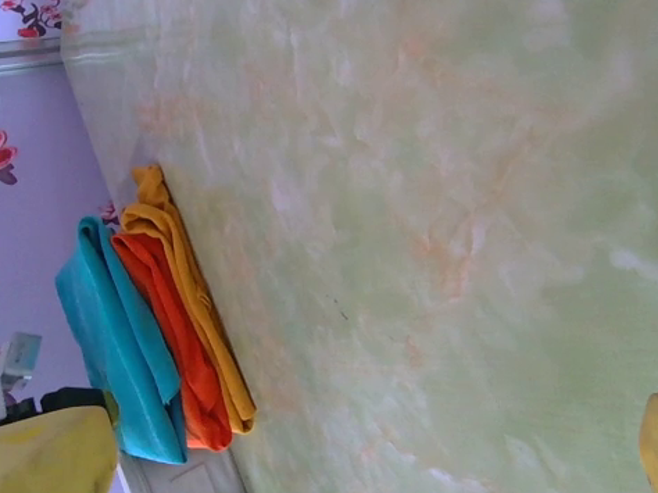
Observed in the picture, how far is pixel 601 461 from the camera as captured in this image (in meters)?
0.152

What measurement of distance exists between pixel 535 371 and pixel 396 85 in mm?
101

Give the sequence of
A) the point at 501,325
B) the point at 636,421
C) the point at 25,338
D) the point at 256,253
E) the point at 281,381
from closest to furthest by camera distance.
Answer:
the point at 636,421, the point at 501,325, the point at 256,253, the point at 281,381, the point at 25,338

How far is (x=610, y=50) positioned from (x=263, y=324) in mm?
284

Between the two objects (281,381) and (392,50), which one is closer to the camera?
(392,50)

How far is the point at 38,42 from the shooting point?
720mm

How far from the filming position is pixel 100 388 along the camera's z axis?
18.91 inches

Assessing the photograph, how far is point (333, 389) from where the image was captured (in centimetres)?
29.8

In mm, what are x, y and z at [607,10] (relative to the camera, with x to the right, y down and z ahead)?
(60, -51, 109)

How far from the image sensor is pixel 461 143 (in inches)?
6.23

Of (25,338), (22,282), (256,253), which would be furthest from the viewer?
(22,282)

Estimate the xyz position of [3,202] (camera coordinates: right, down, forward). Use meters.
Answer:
(-0.412, -0.057, 0.708)

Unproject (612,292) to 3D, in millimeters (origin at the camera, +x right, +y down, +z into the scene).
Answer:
(71, 12, 131)

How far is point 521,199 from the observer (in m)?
0.146

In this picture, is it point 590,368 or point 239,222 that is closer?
point 590,368

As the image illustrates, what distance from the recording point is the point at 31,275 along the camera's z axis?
0.711 m

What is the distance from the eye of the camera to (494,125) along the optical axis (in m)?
0.145

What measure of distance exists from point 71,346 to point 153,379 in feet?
1.168

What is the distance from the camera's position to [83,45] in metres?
0.561

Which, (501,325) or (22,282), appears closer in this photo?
(501,325)

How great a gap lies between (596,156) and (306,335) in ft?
0.690

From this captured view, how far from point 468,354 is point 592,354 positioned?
0.168 ft

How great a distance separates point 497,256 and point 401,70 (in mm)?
66
